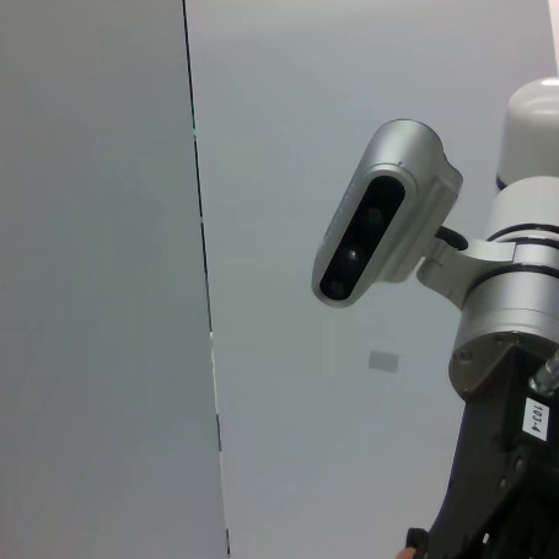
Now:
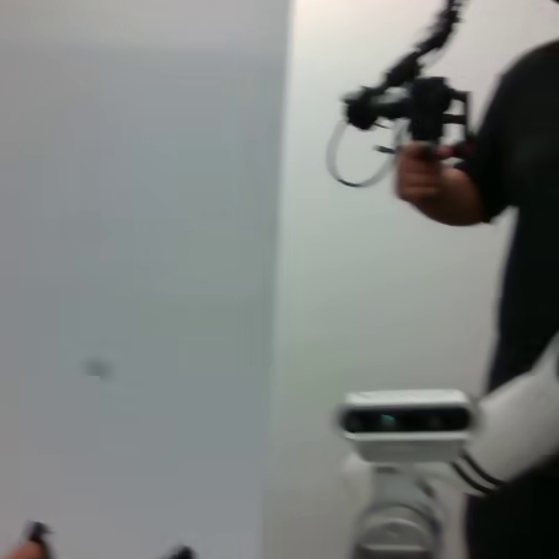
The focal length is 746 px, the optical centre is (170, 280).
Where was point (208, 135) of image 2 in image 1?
[441, 85]
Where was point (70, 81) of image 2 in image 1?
[279, 62]
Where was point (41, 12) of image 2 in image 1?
[239, 0]
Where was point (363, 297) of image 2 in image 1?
out of view
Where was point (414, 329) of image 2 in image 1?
out of view
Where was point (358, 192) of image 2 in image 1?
out of view
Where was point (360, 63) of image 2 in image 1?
out of view
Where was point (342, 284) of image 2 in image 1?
out of view
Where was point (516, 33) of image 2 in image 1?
out of view
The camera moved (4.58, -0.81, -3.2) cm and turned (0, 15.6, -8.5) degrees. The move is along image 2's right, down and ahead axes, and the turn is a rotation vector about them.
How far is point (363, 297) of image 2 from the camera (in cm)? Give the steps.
Match in image 1: out of view, so can't triangulate
Estimated depth ≈ 153.8 cm
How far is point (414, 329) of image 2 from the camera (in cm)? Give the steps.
Match in image 1: out of view, so can't triangulate
Estimated depth ≈ 152.6 cm
